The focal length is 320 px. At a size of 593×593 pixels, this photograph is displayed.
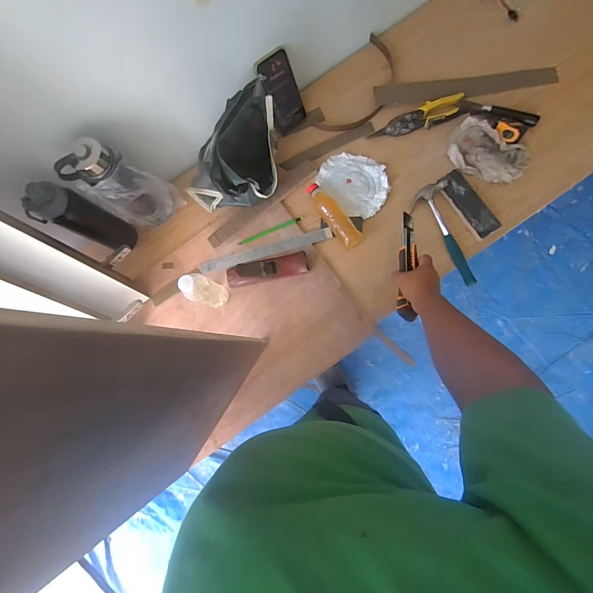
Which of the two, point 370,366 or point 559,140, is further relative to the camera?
point 370,366

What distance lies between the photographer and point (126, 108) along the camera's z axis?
2.128 ft

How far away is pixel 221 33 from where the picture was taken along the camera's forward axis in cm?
66.1

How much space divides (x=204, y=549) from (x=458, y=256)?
710 millimetres

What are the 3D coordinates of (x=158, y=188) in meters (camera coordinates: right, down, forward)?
(-0.314, -0.247, 0.727)

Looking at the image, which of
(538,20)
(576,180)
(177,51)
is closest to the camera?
(177,51)

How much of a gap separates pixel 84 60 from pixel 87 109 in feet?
0.258

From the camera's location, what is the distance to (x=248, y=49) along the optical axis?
705 mm

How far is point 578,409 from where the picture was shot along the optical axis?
120.3 centimetres

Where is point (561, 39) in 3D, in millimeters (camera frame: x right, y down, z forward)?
(658, -638, 792)

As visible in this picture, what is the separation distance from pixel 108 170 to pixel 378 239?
0.585 meters

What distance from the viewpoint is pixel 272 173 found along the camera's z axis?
75.4 cm

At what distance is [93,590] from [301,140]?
1145 mm

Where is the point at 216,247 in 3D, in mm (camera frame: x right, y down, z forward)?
(-194, -119, 777)

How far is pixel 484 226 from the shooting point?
0.726 m

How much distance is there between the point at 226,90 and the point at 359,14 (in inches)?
14.93

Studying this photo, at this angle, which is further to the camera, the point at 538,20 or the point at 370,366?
the point at 370,366

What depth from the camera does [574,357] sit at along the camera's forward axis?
1209 mm

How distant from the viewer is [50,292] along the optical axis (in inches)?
22.53

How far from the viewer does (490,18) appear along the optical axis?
0.810 m

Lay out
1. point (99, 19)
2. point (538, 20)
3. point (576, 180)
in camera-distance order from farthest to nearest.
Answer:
point (538, 20)
point (576, 180)
point (99, 19)

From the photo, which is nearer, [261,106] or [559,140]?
[261,106]

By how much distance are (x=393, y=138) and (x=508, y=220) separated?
333mm
